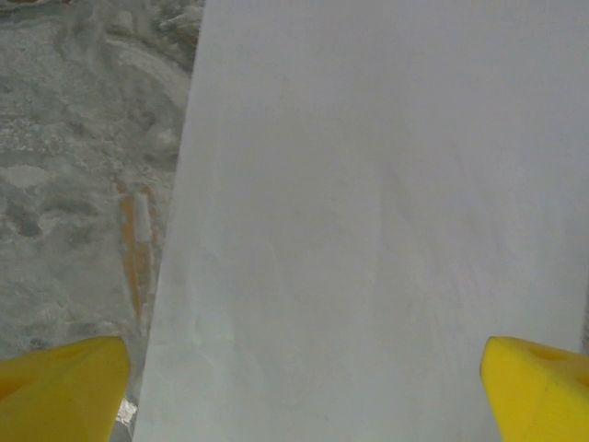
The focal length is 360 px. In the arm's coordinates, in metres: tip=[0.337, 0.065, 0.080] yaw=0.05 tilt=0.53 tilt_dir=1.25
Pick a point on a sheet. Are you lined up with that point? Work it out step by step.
Sheet: pixel (368, 212)
Going straight down, the gripper lands at: (273, 310)
Error right in the image ≈ 0.042 m
Error up in the image ≈ 0.042 m
Image right, in the arm's axes = (cos(yaw), sin(yaw)) = (cos(0.05), sin(0.05)) = (0.999, 0.050)
Image up, in the arm's axes = (-sin(yaw), cos(yaw)) = (-0.050, 0.999)
Move = error right × image right + error up × image up = 0.042 × (0.999, 0.050) + 0.042 × (-0.050, 0.999) = (0.040, 0.044) m
Target = tip + move = (0.337, 0.065) + (0.040, 0.044) = (0.377, 0.109) m
Length of the move = √(0.040² + 0.044²) = 0.059 m
Lined up (within 0.02 m)? 0.059 ≥ 0.02, so no
